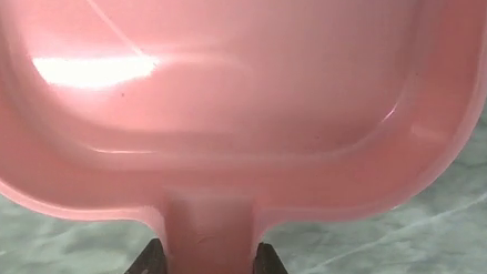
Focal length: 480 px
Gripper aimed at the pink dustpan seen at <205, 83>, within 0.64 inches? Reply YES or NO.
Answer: NO
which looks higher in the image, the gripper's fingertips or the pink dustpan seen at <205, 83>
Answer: the pink dustpan seen at <205, 83>
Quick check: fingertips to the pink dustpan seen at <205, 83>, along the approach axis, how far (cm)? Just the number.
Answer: 4.0
